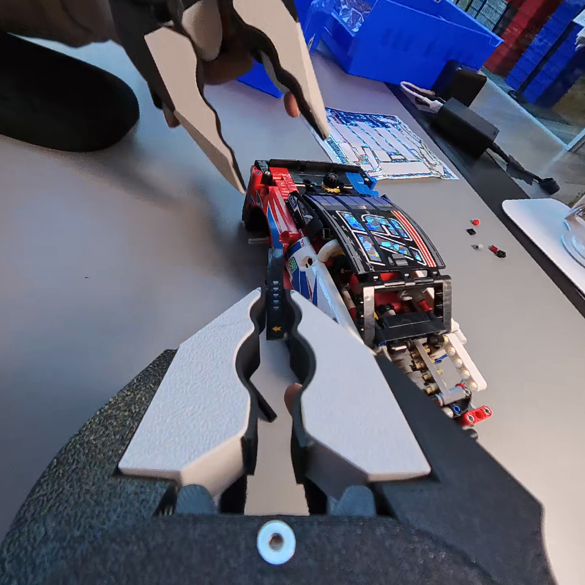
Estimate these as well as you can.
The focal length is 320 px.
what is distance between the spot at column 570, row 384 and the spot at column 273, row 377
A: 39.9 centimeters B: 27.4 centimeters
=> B: 27.4 centimeters
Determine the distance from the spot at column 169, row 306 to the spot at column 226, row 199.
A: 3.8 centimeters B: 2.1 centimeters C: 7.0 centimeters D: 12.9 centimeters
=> D: 12.9 centimeters
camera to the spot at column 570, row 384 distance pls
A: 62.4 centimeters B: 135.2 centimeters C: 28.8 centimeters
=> C: 28.8 centimeters
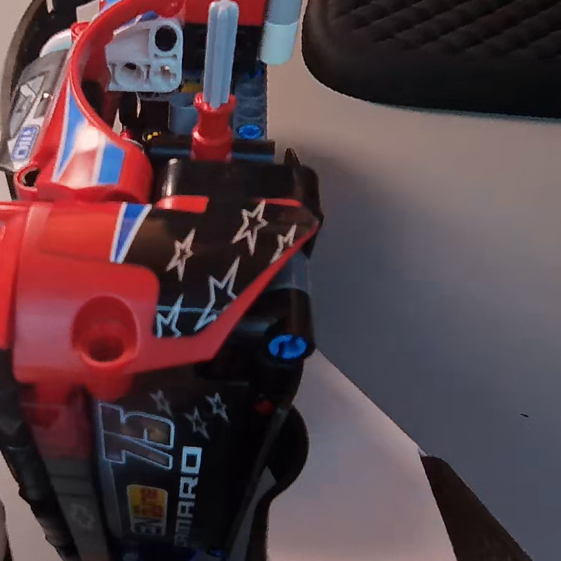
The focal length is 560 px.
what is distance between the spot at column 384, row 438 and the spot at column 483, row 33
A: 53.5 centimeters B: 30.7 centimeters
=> B: 30.7 centimeters
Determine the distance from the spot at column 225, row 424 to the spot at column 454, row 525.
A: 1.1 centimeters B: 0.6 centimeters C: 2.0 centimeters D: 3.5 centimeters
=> D: 3.5 centimeters
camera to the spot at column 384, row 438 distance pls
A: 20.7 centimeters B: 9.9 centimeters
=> B: 9.9 centimeters
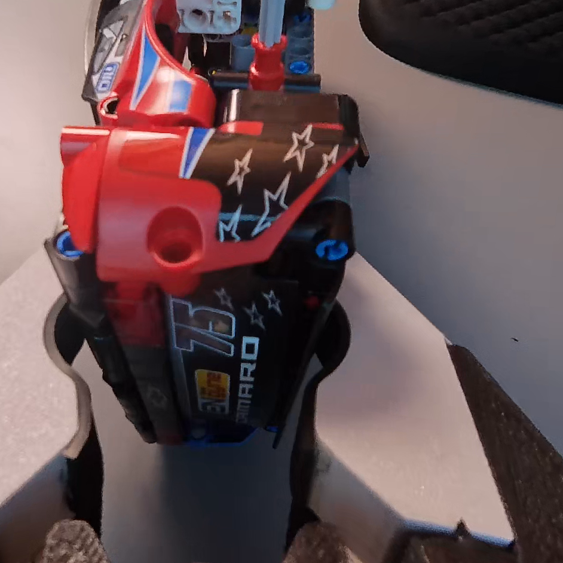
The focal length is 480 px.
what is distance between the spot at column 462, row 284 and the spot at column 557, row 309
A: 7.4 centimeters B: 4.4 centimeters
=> B: 4.4 centimeters
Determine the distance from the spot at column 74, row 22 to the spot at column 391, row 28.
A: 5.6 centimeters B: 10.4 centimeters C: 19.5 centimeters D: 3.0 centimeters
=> C: 19.5 centimeters
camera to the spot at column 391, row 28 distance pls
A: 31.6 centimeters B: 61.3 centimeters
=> A: 31.6 centimeters
